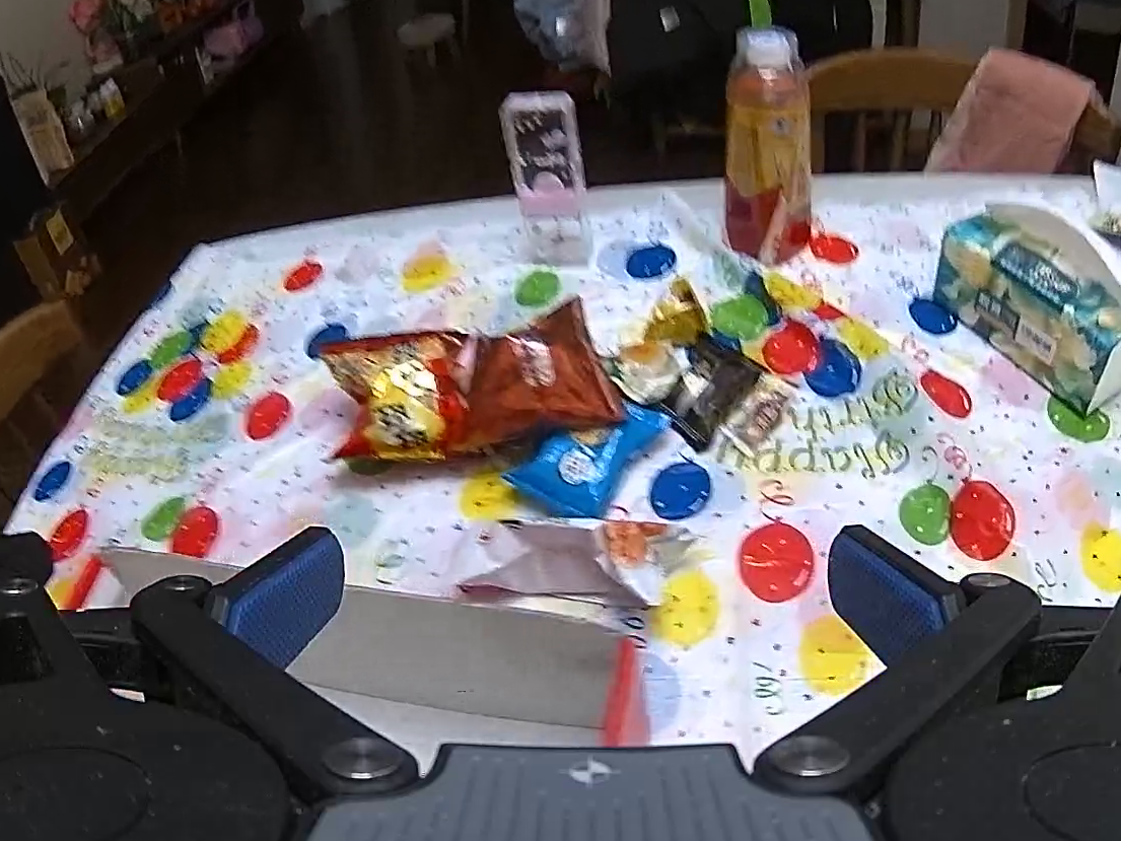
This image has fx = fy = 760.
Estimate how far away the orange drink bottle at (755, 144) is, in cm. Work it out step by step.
True size ≈ 6.6 cm
Edge pixels: (725, 144), (811, 144)
Size in pixels = 811 - 725 = 86 px
Distance from the camera = focal length · true size / size in pixels = 760 · 6.6 / 86 = 58.3 cm
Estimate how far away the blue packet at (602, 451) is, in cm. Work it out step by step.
True size ≈ 9.2 cm
Edge pixels: (537, 509), (649, 411)
Size in pixels = √((649 - 537)² + (509 - 411)²) = 149 px
Distance from the camera = focal length · true size / size in pixels = 760 · 9.2 / 149 = 46.9 cm
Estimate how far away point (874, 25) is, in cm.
184.0
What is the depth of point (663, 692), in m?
0.357
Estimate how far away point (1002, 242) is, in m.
0.475
